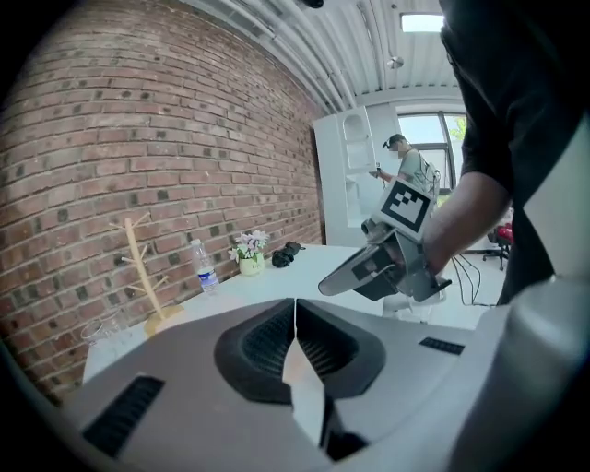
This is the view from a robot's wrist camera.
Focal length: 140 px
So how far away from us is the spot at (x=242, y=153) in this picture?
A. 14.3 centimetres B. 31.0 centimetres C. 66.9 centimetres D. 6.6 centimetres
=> C
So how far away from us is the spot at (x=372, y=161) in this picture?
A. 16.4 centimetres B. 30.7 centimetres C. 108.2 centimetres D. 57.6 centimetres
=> C
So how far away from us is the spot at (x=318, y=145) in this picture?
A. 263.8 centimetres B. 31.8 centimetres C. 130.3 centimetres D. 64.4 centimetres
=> C
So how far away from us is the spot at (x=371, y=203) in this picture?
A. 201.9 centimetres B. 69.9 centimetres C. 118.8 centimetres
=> A
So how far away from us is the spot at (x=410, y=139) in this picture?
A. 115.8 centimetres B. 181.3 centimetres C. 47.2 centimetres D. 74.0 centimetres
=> B
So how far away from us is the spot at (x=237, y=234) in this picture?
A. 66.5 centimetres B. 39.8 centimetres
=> A
